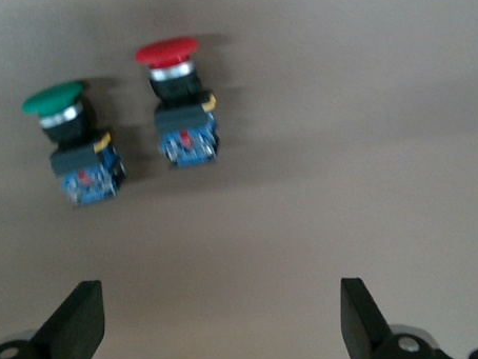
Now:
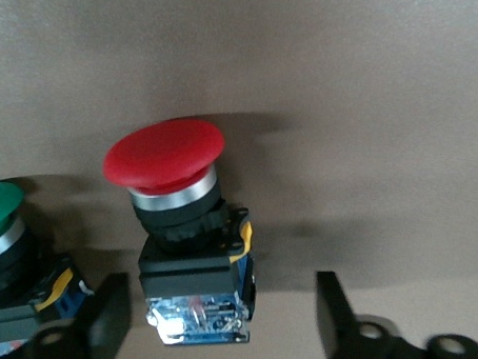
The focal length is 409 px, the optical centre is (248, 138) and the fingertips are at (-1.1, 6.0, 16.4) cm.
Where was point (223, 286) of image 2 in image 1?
[200, 124]
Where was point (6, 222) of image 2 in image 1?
[74, 100]
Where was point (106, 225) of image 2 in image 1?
[129, 108]
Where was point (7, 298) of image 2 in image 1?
[77, 144]
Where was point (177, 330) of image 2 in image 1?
[175, 156]
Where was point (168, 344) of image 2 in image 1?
[170, 168]
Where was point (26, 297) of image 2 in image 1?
[87, 145]
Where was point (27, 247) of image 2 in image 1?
[84, 119]
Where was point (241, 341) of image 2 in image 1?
[212, 162]
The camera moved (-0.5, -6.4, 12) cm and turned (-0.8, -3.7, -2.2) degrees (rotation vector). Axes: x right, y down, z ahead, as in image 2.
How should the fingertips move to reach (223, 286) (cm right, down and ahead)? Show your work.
Match in image 1: (200, 124)
Lens distortion: small
Without the rotation = (200, 124) rotated by (0.8, 3.7, 2.2) degrees = (227, 117)
Shift in y = 117 - 286 = -169 px
Pixels from centre = 117 - 138 = -21 px
Depth = (focal length · move down - pixels from centre · move ahead) / shift = (409 · (-6.4) - (-21) · 12) / (-169) = (-2617.6 - (-252)) / (-169) = -2365.6 / (-169) = 14.0 cm
Right of the camera = (x - centre x) · depth / focal length = (223 - 248) · 14.0 / 409 = -0.9 cm
Down from the camera = (y - centre y) · depth / focal length = (286 - 138) · 14.0 / 409 = 5.1 cm
From the fingertips = (right, down, depth) - fingertips = (-0.9, 5.1, 14.0) - (-1.1, 6.0, 16.4) = (0.2, -0.9, -2.4) cm
If I closed now, would that point be between the fingertips? maybe
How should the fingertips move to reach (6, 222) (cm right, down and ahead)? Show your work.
Match in image 1: (74, 100)
Lens distortion: small
Without the rotation = (74, 100) rotated by (0.8, 3.7, 2.2) degrees = (106, 89)
Shift in y = 89 - 222 = -133 px
Pixels from centre = 89 - 138 = -49 px
Depth = (focal length · move down - pixels from centre · move ahead) / shift = (409 · (-6.4) - (-49) · 12) / (-133) = (-2617.6 - (-588)) / (-133) = -2029.6 / (-133) = 15.3 cm
Right of the camera ≈ -9.2 cm
Down from the camera ≈ 3.2 cm
From the fingertips = (right, down, depth) - fingertips = (-9.2, 3.2, 15.3) - (-1.1, 6.0, 16.4) = (-8.1, -2.8, -1.1) cm
If I closed now, would that point be between the fingertips? no
